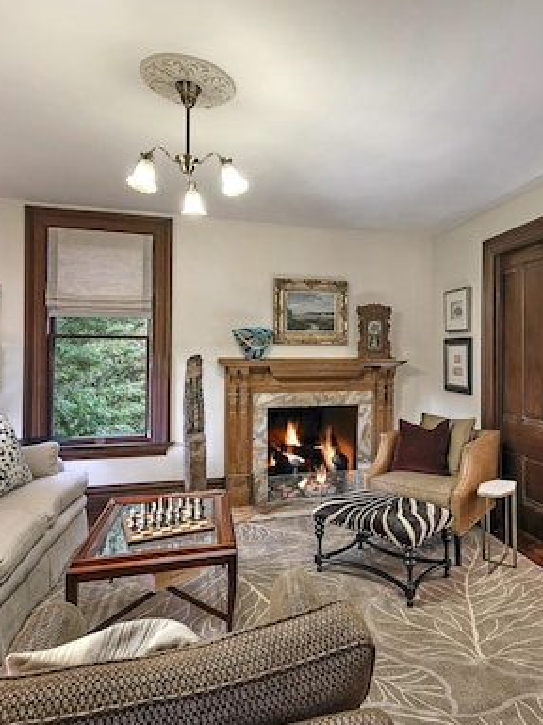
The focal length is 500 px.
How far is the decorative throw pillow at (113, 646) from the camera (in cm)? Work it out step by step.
Endpoints: (3, 665), (190, 628)
Physical size ≈ 36.2 cm
Size in the image = sqrt((190 - 3)^2 + (665 - 628)^2) = 191 px
Depth = focal length * physical size / size in the image = 500 * 36.2 / 191 = 94.8 cm
